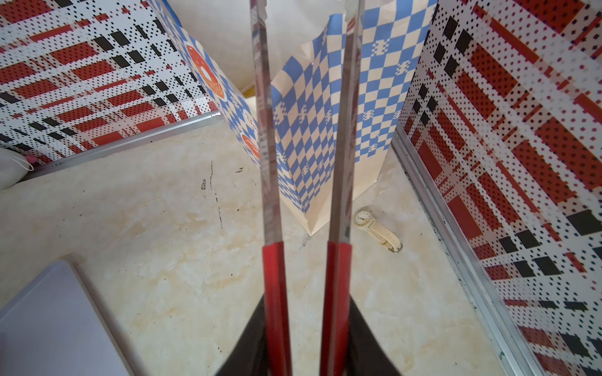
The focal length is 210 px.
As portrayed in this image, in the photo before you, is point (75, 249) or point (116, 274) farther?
point (75, 249)

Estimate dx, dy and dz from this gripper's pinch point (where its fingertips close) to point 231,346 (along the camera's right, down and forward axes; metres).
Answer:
(-0.105, 0.169, 0.209)

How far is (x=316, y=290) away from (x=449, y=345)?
7.11 inches

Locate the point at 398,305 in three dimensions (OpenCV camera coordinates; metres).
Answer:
(0.132, 0.162, 0.297)

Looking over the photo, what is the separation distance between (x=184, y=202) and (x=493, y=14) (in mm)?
521

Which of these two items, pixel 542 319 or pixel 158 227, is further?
pixel 158 227

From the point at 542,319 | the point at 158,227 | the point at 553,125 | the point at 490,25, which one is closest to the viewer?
the point at 553,125

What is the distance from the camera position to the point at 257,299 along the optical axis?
1.060 feet

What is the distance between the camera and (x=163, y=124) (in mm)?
536

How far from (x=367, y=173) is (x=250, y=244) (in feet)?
0.734

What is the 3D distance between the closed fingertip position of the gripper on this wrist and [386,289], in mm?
262

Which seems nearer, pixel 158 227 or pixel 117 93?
pixel 158 227

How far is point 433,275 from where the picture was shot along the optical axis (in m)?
0.306

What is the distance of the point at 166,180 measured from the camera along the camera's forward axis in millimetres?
439

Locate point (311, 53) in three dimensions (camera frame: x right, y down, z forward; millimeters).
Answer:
(4, -77, 132)

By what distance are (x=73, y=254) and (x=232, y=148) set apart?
1.138 feet

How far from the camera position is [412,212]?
0.345 meters

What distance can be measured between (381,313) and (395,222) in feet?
0.418

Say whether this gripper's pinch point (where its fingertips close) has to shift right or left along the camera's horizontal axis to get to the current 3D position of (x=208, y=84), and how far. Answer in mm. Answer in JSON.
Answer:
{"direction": "left", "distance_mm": 89}

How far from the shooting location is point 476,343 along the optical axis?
0.882 ft

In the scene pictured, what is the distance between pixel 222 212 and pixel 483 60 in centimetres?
43.7

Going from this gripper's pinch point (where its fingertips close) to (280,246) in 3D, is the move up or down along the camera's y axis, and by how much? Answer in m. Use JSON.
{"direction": "up", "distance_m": 0.032}

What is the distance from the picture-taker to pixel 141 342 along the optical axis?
31.9 centimetres

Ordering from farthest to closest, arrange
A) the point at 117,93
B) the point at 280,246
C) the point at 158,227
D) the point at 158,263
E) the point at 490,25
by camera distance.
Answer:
the point at 117,93
the point at 158,227
the point at 158,263
the point at 490,25
the point at 280,246

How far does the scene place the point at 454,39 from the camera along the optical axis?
0.937 feet

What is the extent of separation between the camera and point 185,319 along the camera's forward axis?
325mm

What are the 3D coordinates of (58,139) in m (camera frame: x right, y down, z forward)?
(-0.593, -0.098, 0.506)
